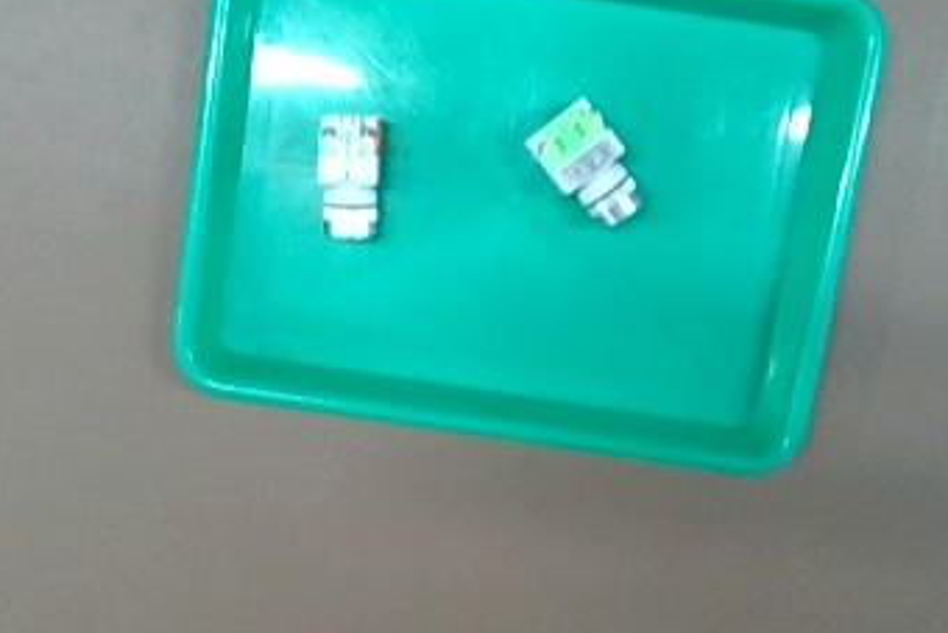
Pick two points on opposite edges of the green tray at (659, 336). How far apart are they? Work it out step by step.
Real span ~ 33.5 cm
Edge pixels: (199, 144), (845, 237)
Apparent span = sqrt((845 - 199)**2 + (237 - 144)**2) = 653 px
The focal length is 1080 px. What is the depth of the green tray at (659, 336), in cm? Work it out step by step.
Distance = focal length * real span / apparent span = 1080 * 33.5 / 653 = 55.4 cm
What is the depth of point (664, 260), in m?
0.58
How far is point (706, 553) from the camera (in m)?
0.61
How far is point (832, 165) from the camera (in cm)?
55.4
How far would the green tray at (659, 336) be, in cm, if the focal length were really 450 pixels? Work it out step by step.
Distance = focal length * real span / apparent span = 450 * 33.5 / 653 = 23.1 cm
